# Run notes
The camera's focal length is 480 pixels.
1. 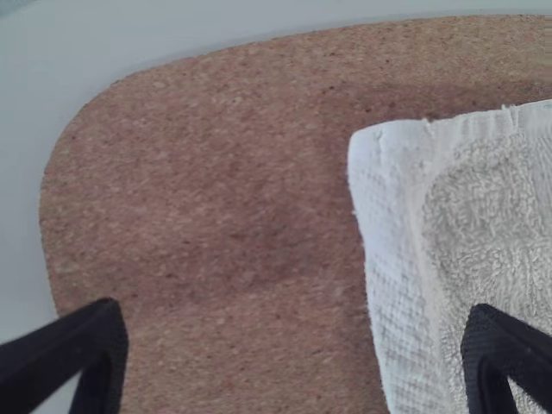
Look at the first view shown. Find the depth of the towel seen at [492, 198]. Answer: 13.1 centimeters
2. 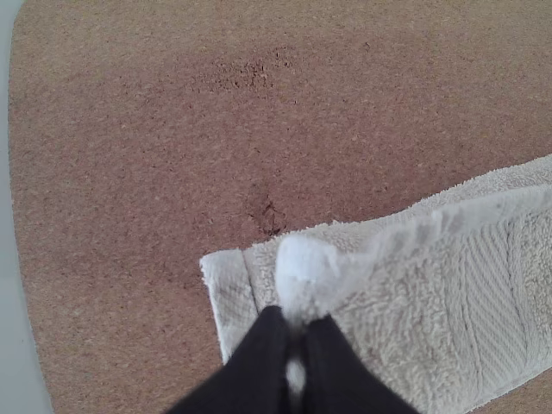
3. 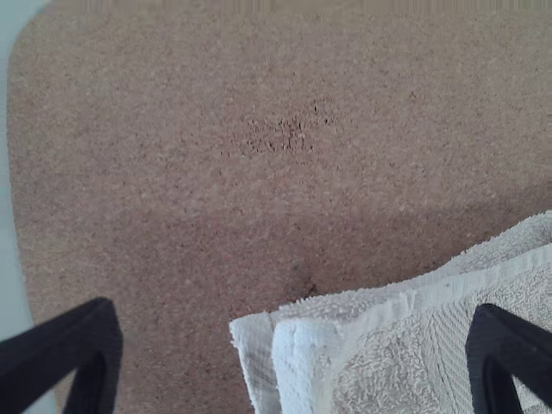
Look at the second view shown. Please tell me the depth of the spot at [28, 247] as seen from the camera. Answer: 18.7 centimeters
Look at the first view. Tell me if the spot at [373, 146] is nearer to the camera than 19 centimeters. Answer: yes
